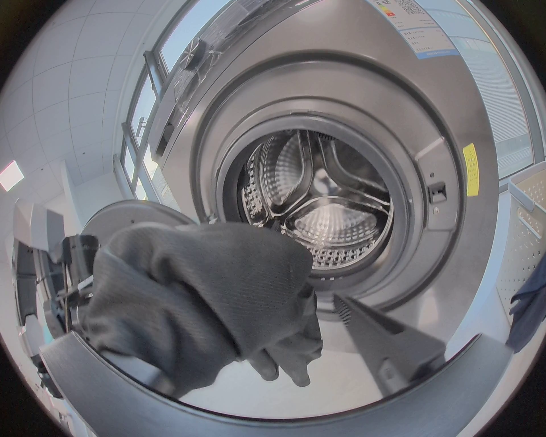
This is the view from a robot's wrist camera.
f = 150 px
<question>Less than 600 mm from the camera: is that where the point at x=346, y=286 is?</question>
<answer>yep</answer>
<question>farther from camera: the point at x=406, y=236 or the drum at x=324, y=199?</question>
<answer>the drum at x=324, y=199</answer>
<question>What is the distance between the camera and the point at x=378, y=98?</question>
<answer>about 102 mm</answer>
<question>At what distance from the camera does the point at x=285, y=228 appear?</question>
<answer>about 618 mm</answer>
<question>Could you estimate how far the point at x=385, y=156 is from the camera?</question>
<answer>about 125 mm</answer>
